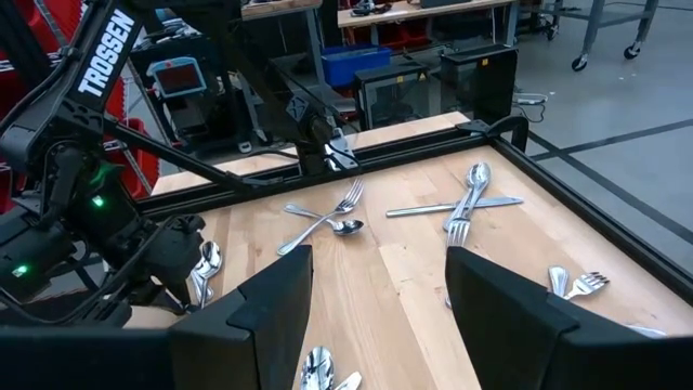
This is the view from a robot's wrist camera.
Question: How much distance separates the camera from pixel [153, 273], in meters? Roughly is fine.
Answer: 0.39m

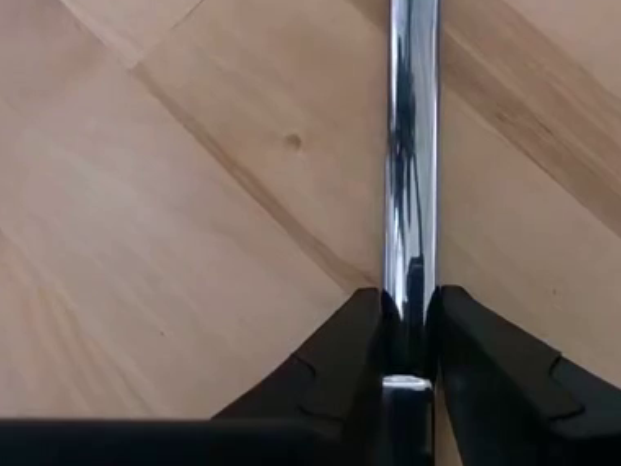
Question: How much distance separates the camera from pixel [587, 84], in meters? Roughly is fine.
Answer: 0.09m

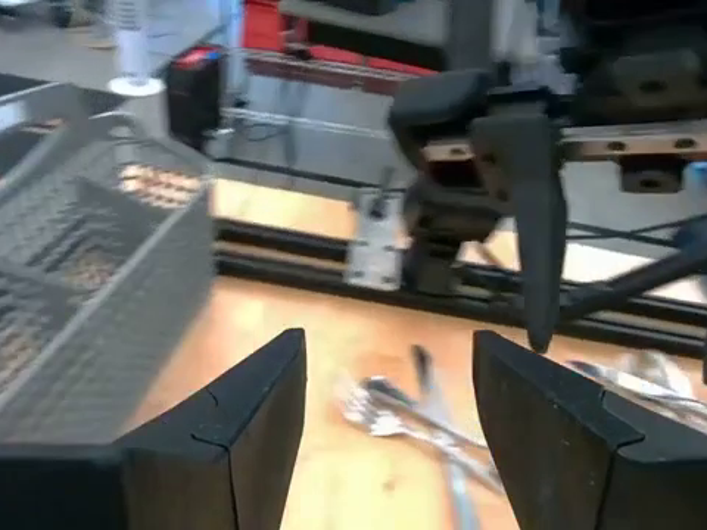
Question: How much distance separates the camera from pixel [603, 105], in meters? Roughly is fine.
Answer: 0.17m

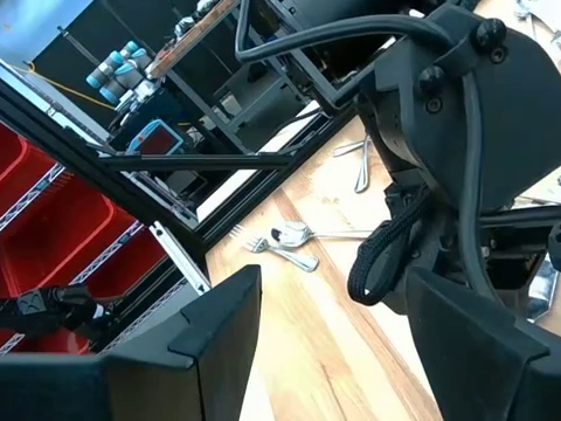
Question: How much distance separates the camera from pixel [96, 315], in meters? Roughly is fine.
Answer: 0.71m

